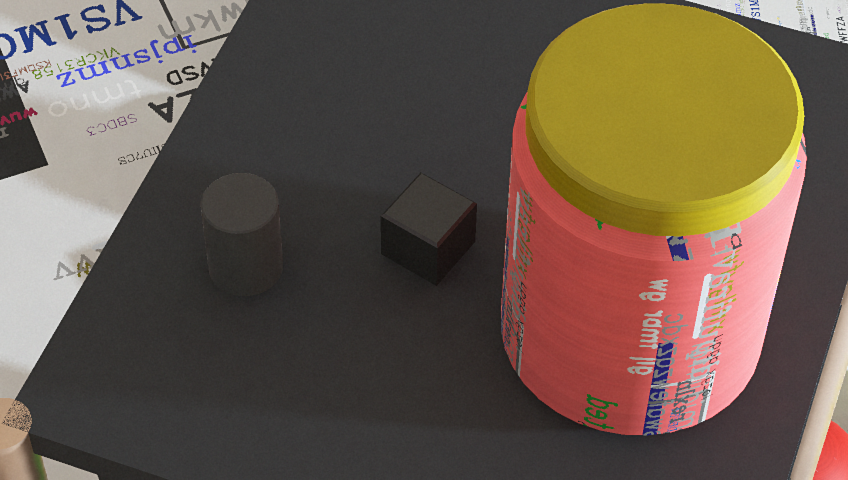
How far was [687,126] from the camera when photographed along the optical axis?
57.9cm

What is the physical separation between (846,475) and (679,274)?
54.0cm

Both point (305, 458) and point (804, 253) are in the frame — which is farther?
point (804, 253)

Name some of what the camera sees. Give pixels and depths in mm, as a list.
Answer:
- jar (649, 216): 566 mm

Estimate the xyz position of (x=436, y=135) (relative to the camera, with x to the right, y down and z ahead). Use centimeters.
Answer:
(0.4, -3.7, 73.2)

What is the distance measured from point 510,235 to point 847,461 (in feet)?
1.704

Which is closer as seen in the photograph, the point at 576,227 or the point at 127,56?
the point at 576,227

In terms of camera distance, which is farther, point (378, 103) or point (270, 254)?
point (378, 103)

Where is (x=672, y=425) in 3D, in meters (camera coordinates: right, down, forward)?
(0.079, 0.059, 0.647)

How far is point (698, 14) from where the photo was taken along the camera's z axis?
1.988 feet

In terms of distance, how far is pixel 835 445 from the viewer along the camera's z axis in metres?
1.091

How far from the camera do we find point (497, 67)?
2.467ft

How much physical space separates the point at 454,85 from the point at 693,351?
0.571 ft

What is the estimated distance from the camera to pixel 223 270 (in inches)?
26.71

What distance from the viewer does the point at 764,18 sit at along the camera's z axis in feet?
4.499

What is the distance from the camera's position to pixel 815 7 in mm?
1378

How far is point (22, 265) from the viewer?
4.074 ft

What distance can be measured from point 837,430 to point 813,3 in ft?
1.262
